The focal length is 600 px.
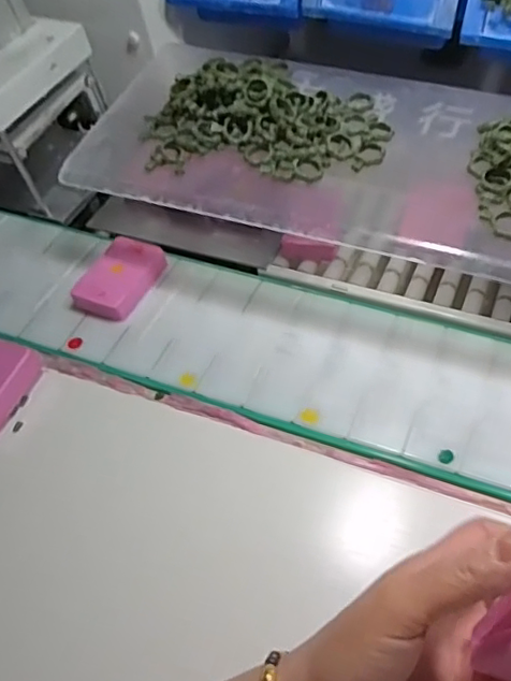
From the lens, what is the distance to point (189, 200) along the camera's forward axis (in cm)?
42.8

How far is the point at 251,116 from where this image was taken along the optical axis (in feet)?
1.42

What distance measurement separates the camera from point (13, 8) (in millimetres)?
556

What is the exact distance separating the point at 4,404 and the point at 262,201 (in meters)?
0.22

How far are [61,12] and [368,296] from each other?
0.37 m

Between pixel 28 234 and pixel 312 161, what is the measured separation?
27.8cm

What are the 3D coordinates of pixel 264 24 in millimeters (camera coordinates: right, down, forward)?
(20, -339, 683)

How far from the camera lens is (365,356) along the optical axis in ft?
1.40

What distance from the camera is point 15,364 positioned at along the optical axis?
17.86 inches

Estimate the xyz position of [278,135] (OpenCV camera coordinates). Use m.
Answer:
(0.022, -0.140, 0.430)

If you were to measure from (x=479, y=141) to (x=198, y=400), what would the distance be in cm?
26.5

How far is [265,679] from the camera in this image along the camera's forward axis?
0.24m

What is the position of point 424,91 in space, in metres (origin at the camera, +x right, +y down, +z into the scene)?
(0.133, -0.185, 0.451)

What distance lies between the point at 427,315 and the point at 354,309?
0.06m

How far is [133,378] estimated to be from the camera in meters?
0.45

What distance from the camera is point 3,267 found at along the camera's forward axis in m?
0.54

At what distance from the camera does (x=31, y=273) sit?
20.69 inches
